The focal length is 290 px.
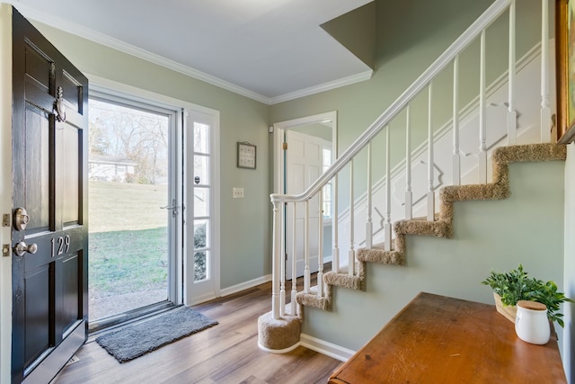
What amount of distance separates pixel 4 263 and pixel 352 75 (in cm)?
310

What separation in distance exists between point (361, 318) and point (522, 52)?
2445mm

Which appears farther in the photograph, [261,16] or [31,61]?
[261,16]

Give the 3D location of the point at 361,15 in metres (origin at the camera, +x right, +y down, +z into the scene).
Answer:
(0.73, -1.73, 2.82)

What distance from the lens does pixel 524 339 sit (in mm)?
1007

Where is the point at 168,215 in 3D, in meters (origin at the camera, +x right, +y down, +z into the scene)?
(-1.22, 0.24, 2.94)

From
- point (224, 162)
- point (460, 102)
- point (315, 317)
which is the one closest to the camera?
point (315, 317)

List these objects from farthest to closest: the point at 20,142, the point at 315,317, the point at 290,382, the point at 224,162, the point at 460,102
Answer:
the point at 224,162 > the point at 460,102 > the point at 315,317 > the point at 290,382 > the point at 20,142

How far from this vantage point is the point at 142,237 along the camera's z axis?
2.81 metres

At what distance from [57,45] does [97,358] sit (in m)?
2.27

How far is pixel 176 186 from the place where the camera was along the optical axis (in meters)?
2.96

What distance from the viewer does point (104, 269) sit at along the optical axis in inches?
102

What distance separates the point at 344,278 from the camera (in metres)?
1.89

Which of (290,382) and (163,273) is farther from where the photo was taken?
(163,273)

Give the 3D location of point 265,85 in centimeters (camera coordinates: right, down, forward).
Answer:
(-26, -124, 337)

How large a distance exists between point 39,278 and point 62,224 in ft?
1.19

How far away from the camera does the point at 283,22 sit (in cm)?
217

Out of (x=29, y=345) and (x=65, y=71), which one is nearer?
(x=29, y=345)

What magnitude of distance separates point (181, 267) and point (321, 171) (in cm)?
257

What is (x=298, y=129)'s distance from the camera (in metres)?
4.16

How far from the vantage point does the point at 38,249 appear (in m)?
1.53

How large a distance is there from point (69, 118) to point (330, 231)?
3.68m

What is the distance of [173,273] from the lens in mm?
2945
